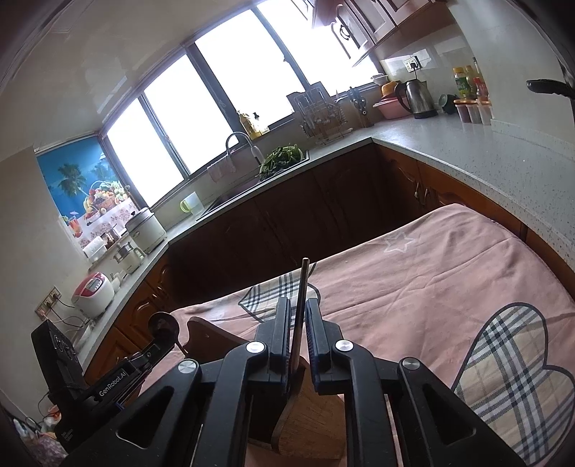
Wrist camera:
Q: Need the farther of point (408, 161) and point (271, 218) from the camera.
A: Point (271, 218)
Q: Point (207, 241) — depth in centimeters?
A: Around 134 centimeters
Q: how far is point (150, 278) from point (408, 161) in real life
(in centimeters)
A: Around 143 centimeters
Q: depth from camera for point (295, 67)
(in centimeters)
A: Around 135 centimeters
